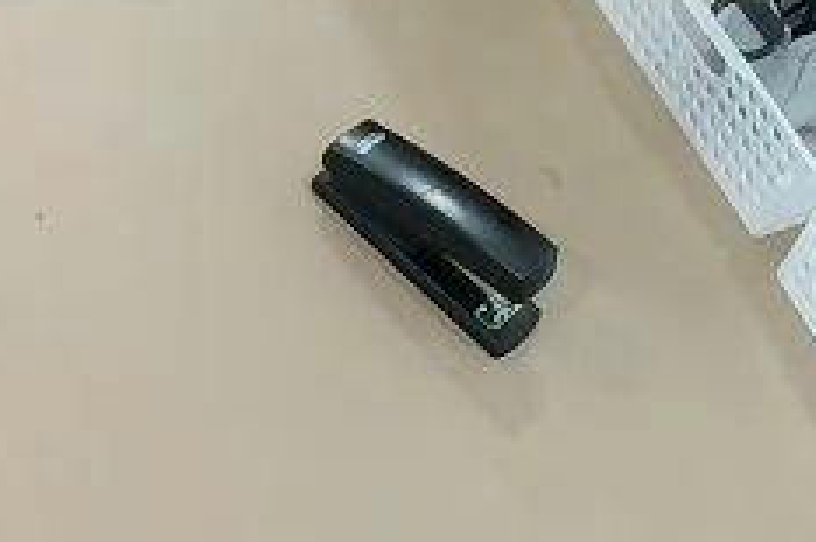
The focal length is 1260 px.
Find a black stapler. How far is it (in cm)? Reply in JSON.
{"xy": [436, 239], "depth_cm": 53.9}
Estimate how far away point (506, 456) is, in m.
0.537
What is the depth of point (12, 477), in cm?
47.0
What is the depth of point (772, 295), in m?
0.626
